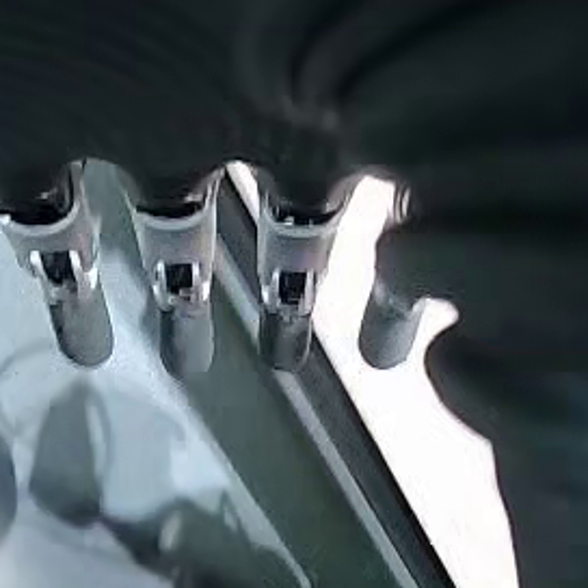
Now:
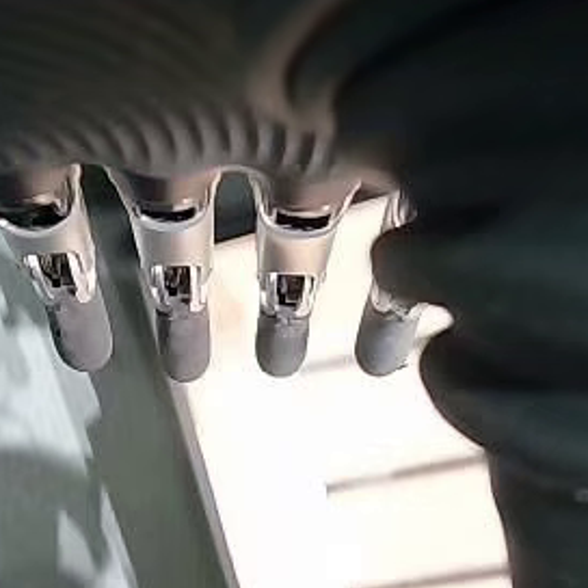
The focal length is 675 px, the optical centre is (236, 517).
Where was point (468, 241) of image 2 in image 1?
on the gripper
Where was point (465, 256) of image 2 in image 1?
on the gripper
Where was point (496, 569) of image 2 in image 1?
out of view
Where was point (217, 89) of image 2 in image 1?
on the gripper
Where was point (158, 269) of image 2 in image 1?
on the gripper
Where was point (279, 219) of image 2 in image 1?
on the gripper
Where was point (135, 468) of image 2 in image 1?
hidden
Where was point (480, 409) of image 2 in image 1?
on the gripper
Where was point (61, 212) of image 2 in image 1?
on the gripper
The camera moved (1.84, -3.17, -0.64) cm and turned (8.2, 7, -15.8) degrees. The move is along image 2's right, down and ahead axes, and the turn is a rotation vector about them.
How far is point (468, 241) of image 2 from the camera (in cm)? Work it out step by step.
Same point in image 1: it moves with the camera, so can't triangulate
Depth by eye ≈ 6.2 cm
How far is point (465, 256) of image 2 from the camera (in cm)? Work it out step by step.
Same point in image 1: it moves with the camera, so can't triangulate
Depth by eye ≈ 6.2 cm
